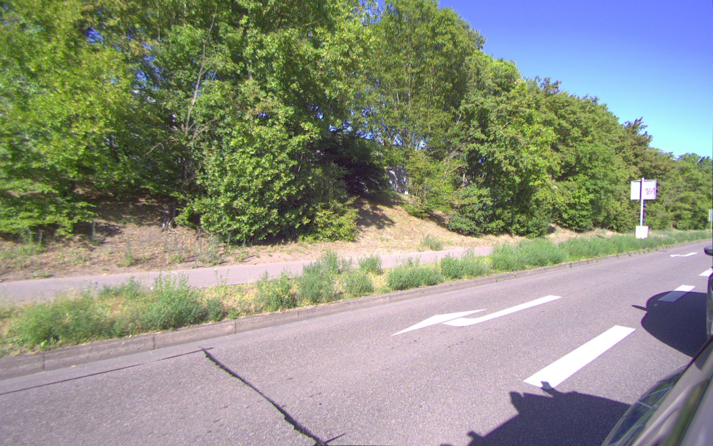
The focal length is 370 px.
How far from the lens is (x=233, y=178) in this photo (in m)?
9.62

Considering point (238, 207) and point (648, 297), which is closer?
point (648, 297)

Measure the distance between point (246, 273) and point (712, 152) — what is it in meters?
90.8

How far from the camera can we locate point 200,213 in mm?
11641

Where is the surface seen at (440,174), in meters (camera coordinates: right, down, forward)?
(5.27, -2.56, 22.01)

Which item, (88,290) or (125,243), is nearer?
(88,290)

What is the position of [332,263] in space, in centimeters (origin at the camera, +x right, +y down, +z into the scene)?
(-43, 95, 808)

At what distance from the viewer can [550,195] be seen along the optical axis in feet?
70.2

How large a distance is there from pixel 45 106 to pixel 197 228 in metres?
4.38

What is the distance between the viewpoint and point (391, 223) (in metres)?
16.5

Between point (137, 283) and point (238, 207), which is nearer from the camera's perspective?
point (137, 283)

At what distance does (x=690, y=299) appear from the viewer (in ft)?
23.9

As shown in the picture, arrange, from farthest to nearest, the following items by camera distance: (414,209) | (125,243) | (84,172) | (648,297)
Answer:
1. (414,209)
2. (84,172)
3. (125,243)
4. (648,297)

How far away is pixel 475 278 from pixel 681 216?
226 ft

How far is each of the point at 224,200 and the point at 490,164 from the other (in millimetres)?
13382

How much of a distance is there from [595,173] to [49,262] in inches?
1216

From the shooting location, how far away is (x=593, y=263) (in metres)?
13.7

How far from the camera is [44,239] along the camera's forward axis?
8.25 m

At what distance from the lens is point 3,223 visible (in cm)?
765

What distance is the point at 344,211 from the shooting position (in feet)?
44.2

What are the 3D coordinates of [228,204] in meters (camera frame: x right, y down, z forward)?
(-3.34, -0.38, 9.99)

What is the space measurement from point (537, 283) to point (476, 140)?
9838 millimetres

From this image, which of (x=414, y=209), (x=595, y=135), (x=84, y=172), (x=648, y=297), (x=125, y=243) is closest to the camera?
(x=648, y=297)
